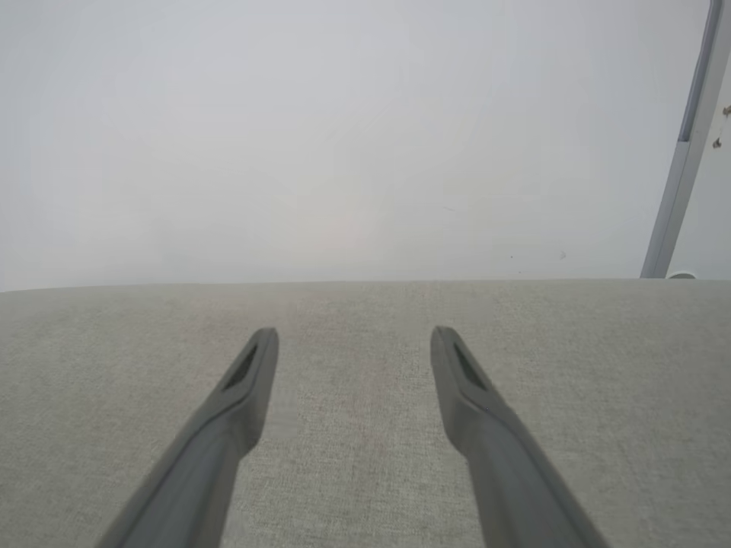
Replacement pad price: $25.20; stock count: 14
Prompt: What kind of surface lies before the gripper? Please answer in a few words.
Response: A plain, grey, fabric-like surface

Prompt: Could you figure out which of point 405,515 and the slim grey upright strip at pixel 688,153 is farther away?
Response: The slim grey upright strip at pixel 688,153.

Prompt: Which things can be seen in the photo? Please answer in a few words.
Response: Gripper fingers, grey fabric-like surface, white wall, grey post

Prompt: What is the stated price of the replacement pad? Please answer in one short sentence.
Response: The replacement pad is priced at $25.20.

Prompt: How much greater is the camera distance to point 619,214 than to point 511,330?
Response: 7.4 inches.

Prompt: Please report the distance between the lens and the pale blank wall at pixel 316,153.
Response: 18.8 inches.

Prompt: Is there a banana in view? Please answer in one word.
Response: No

